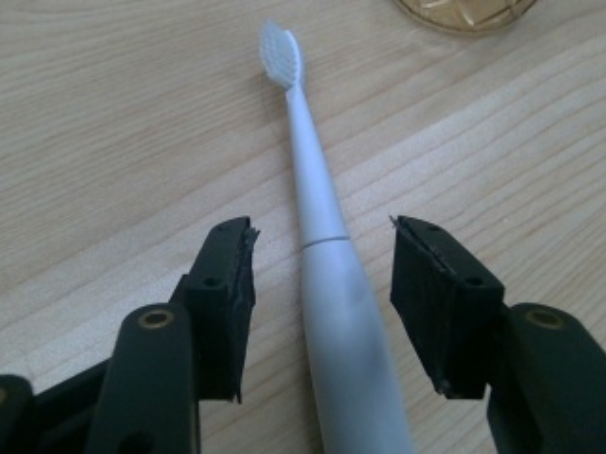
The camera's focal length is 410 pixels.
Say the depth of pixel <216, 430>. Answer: about 12.5 cm
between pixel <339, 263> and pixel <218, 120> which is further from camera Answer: pixel <218, 120>
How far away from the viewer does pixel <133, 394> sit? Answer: about 5.3 cm
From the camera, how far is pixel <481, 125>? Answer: about 16.3 cm
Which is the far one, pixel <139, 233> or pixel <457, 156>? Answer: pixel <457, 156>
